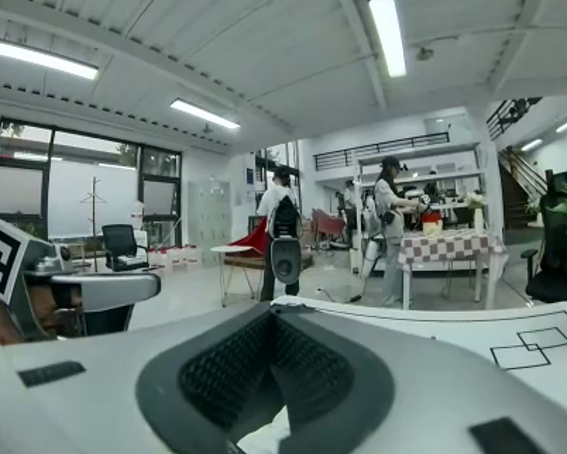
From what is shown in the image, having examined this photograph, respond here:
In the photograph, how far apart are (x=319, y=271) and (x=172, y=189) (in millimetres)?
3713

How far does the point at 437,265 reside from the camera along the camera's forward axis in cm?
278.0

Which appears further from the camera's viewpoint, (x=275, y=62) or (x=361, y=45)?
(x=275, y=62)

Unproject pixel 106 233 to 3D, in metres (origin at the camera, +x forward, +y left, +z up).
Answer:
(2.597, 2.627, -0.176)

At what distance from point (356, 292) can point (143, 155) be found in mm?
4755

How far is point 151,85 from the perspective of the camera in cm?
228.9

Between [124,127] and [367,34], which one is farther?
[124,127]

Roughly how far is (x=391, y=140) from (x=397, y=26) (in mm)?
6650

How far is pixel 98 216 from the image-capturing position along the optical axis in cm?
317.6

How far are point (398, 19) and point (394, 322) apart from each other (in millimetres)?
2106

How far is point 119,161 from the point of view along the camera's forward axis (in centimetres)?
344.2

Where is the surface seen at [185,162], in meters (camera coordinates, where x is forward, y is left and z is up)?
(4.559, 2.330, 1.488)

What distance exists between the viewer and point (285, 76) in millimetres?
2487

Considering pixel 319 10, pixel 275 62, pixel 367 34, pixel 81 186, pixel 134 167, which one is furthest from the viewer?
pixel 134 167

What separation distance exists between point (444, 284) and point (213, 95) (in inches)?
161.29

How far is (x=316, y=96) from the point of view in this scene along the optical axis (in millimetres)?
3063

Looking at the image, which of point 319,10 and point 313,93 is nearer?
point 319,10

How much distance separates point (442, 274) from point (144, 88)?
17.183 feet

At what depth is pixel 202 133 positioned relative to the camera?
14.295 feet

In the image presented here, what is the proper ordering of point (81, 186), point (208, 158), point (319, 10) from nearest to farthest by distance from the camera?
point (319, 10) → point (81, 186) → point (208, 158)

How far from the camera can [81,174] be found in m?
2.840

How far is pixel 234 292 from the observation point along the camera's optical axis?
2.999m

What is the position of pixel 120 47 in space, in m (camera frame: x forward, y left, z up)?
(1.336, 1.671, 1.796)
